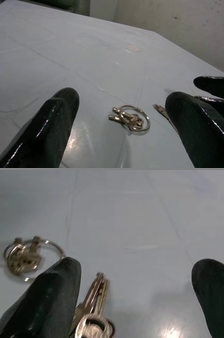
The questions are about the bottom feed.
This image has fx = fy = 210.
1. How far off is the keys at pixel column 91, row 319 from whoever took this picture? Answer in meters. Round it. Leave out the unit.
0.13
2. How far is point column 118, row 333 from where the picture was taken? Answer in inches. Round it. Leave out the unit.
5
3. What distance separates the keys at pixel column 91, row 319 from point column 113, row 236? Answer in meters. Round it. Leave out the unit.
0.09
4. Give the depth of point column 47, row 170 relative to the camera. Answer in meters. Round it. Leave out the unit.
0.31
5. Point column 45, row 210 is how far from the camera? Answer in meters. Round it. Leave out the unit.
0.23
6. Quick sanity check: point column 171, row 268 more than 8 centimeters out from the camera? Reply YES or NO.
YES.
